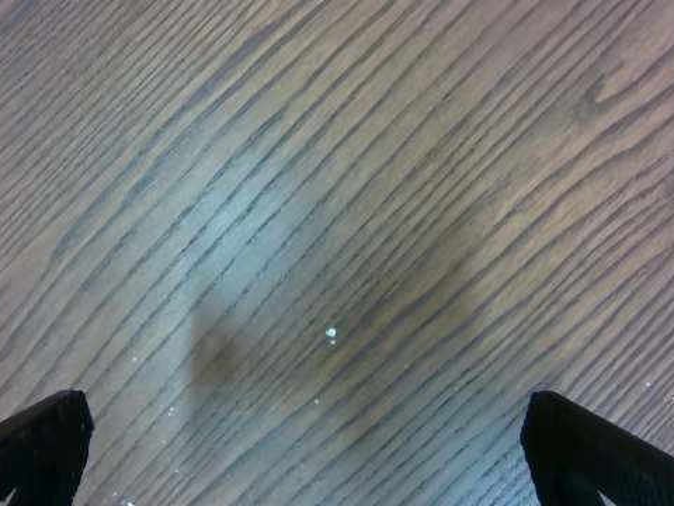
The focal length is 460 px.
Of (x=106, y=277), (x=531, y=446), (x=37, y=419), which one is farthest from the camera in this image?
(x=106, y=277)

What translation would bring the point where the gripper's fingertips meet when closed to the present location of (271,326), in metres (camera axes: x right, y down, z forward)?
(-0.020, -0.003, 0.098)

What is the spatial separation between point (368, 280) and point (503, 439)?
0.288 ft

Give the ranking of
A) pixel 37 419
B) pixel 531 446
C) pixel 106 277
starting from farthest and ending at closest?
1. pixel 106 277
2. pixel 531 446
3. pixel 37 419

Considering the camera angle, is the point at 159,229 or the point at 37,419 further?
the point at 159,229

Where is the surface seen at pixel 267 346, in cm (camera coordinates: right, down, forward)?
(-3.0, 4.0, 19.2)

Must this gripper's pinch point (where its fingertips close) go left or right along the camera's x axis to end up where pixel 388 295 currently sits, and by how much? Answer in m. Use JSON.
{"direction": "right", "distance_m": 0.029}

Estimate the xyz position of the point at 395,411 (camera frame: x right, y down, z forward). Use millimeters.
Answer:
(24, 67, 195)

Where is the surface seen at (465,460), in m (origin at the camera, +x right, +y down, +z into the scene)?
(0.054, 0.087, 0.197)

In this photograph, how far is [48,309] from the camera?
0.19m

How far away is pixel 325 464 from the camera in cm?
19.2

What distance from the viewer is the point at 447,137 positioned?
7.85 inches

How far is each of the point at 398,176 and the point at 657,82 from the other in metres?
0.12

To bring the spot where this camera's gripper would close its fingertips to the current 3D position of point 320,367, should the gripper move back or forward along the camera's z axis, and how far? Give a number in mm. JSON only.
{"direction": "forward", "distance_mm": 99}

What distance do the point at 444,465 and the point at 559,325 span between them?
77 mm

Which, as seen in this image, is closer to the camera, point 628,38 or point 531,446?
point 531,446

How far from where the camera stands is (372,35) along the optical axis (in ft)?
0.65

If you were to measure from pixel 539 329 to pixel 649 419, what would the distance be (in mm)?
60

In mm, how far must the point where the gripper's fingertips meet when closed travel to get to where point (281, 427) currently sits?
106

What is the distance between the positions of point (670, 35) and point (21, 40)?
0.28m

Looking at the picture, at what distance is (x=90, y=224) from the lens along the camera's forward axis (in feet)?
0.62

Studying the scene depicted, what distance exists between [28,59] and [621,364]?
0.946 feet

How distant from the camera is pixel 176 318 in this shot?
0.19m

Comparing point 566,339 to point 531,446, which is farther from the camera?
point 566,339

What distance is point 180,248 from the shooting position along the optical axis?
190 mm

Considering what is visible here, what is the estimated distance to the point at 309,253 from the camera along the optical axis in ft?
0.64

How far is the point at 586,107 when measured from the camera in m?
0.20
